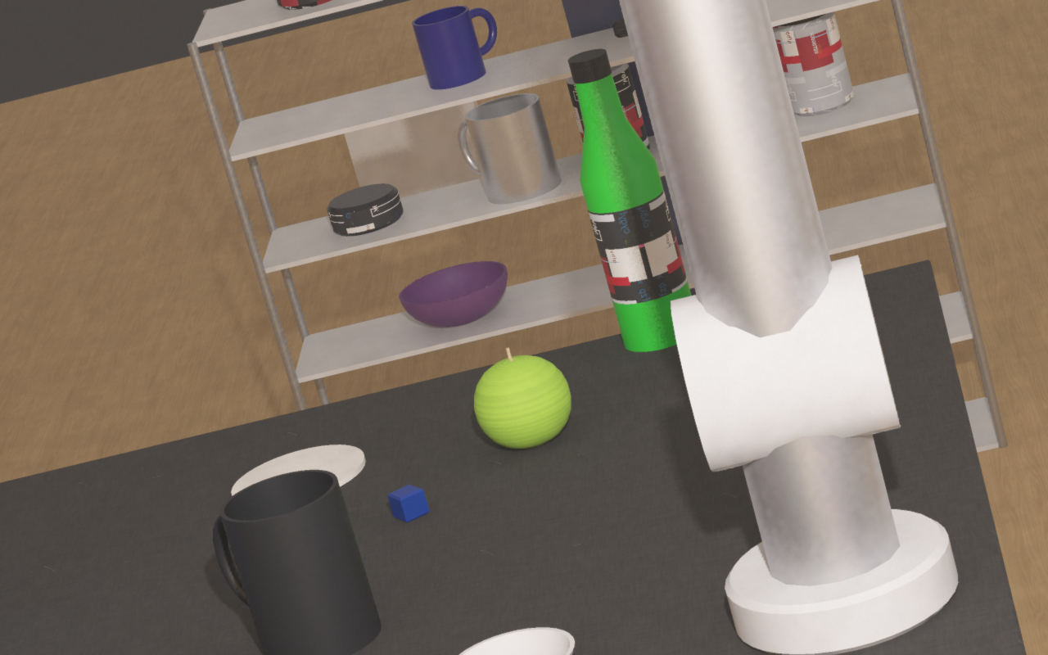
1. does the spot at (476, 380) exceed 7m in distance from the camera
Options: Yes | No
No
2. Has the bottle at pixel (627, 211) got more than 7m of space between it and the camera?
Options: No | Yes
No
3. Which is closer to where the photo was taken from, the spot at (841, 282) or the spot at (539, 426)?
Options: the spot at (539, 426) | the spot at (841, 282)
the spot at (841, 282)
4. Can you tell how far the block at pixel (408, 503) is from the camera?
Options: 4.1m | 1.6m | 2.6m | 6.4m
2.6m
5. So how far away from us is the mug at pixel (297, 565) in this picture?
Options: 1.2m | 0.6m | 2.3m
2.3m
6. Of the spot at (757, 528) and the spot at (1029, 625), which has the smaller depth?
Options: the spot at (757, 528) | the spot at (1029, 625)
the spot at (757, 528)
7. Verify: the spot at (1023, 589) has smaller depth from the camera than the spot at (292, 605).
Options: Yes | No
No
